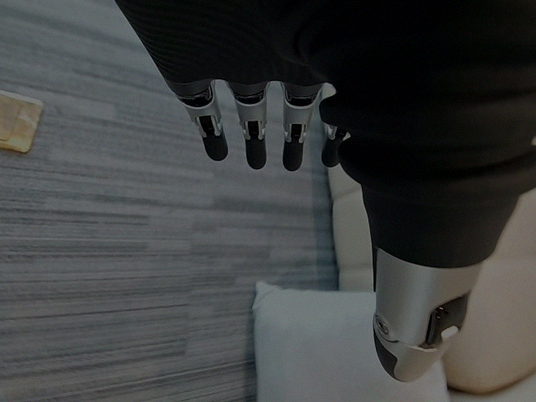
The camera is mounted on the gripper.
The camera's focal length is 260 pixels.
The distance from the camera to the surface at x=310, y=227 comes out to 0.748 m.
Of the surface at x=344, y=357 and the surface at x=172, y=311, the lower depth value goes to the surface at x=344, y=357.
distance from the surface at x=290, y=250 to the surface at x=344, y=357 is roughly 0.308 m
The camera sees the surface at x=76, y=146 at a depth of 0.520 m.
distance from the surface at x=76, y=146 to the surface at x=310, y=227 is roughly 0.573 m
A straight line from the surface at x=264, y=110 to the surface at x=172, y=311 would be 0.508 m long.
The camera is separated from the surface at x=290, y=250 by 0.702 m.
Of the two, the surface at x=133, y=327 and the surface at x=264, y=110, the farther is the surface at x=133, y=327.
